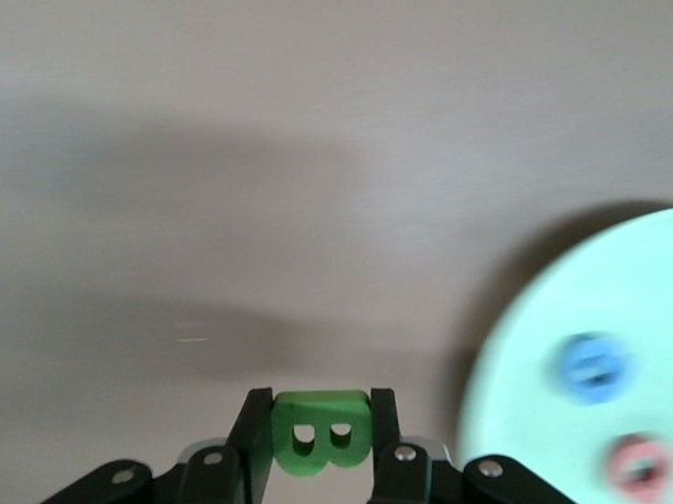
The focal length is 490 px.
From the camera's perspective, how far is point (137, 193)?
0.208 meters

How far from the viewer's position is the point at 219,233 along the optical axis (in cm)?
21.2

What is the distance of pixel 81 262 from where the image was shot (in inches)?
8.31

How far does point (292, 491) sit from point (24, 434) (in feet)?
0.397

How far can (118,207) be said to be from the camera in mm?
208

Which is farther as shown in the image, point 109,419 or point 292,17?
point 109,419

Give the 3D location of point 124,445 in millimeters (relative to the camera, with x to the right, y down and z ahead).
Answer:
(-95, 86, 224)

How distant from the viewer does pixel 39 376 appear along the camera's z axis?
0.218m

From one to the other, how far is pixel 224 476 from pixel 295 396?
1.67 inches

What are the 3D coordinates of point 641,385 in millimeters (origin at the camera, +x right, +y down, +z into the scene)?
(143, 63, 226)

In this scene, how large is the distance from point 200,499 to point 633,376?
0.683 ft

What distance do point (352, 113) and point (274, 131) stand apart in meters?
0.034

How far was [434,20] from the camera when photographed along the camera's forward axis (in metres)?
0.202

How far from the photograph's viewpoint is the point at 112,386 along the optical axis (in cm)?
22.0

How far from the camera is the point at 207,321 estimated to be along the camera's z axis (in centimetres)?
21.7

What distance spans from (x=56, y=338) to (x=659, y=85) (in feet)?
0.942

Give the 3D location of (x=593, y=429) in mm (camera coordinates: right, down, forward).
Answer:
(121, 84, 227)

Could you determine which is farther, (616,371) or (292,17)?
(616,371)

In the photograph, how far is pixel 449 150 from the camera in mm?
210

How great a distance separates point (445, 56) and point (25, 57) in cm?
17.2
